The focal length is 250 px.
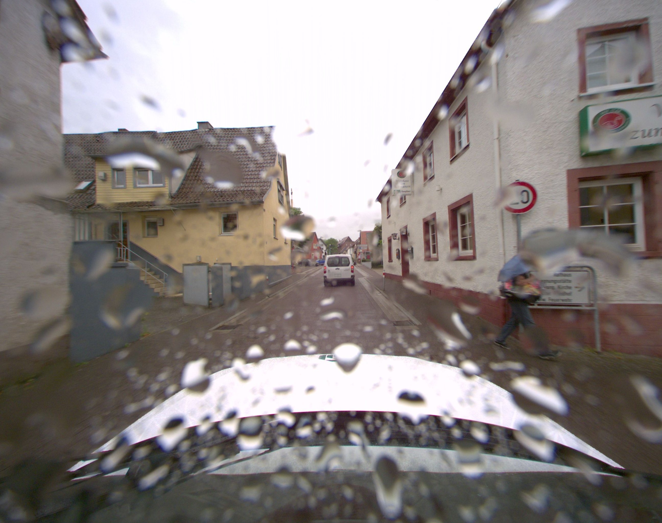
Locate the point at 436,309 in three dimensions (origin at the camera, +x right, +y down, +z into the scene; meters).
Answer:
(2.79, 1.35, 6.85)

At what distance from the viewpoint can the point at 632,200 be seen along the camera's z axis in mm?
4458

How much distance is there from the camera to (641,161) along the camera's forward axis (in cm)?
426

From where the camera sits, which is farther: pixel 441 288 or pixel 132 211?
pixel 132 211

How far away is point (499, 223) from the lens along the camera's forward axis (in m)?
4.91

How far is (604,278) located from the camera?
14.2ft

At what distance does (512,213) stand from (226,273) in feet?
30.2

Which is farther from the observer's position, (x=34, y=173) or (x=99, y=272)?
(x=99, y=272)

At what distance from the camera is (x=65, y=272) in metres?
3.66

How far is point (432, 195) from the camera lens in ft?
27.9

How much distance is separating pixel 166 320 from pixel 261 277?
13.5ft

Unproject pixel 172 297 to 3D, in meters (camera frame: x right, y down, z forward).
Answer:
(-7.61, 1.73, 11.53)

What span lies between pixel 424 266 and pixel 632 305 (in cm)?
557

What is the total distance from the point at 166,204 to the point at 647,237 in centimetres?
1604

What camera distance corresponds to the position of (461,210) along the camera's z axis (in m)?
6.95

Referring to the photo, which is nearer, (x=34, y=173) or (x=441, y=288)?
(x=34, y=173)

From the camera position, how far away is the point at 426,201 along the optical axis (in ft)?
29.7

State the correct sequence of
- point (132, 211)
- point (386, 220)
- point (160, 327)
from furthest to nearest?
point (386, 220)
point (132, 211)
point (160, 327)

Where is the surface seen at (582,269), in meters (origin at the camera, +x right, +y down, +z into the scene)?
(4.33, 0.15, 4.33)

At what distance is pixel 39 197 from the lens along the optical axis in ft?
10.9

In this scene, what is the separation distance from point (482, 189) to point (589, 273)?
2.45 metres

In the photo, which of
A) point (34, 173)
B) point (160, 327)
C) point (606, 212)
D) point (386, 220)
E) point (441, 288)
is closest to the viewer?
point (34, 173)

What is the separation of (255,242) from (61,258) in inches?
359
